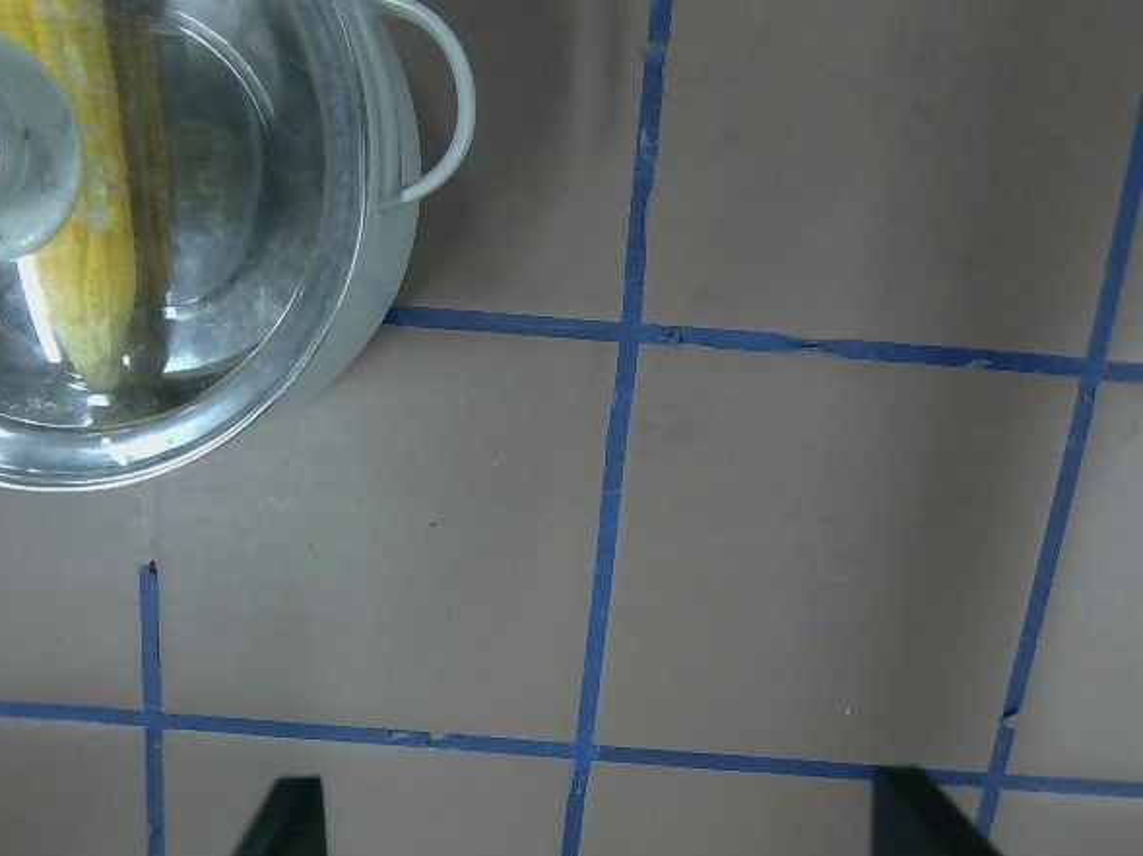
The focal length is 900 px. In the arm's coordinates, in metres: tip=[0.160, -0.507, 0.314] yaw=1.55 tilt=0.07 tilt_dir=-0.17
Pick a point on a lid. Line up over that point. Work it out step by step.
Lid: at (136, 173)
Spot straight below the gripper: (556, 465)
Offset right in the picture: about -0.169 m
Offset up in the picture: about 0.140 m
Picture right, in the arm's axes = (cos(yaw), sin(yaw)) = (cos(1.55), sin(1.55)) = (0.021, 1.000)
Picture up, in the arm's axes = (-sin(yaw), cos(yaw)) = (-1.000, 0.021)
Move = offset right * picture right + offset up * picture up = -0.169 * (0.021, 1.000) + 0.140 * (-1.000, 0.021) = (-0.144, -0.166) m
New position = tip + move = (0.160, -0.507) + (-0.144, -0.166) = (0.016, -0.673) m
Distance to move = sqrt((-0.144)^2 + (-0.166)^2) = 0.220 m
Lined up before the move (within 0.02 m)? 0.220 >= 0.02, so no
